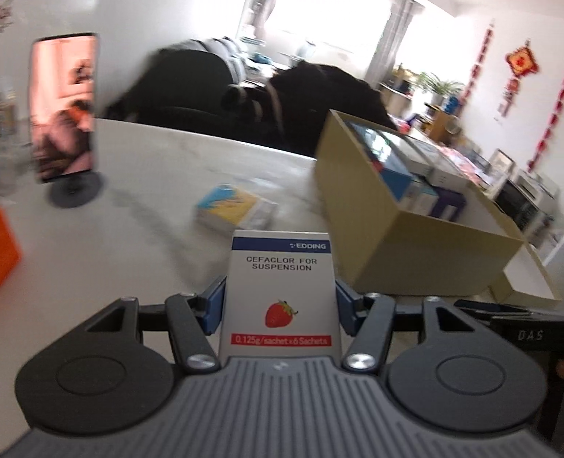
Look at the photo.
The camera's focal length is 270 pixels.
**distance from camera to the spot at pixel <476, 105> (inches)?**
The spot at pixel <476, 105> sits about 92.8 inches away.

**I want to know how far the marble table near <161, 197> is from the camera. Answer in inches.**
It's 12.8 inches away.

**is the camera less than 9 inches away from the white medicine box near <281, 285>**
yes

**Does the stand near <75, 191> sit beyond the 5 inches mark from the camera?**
yes

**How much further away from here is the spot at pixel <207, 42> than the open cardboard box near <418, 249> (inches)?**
Around 51.4 inches deeper.

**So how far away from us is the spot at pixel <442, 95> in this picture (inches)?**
109.5 inches, roughly.

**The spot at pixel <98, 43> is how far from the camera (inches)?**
Somewhere near 21.8 inches.

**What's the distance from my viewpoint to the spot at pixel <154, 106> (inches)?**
38.5 inches from the camera.

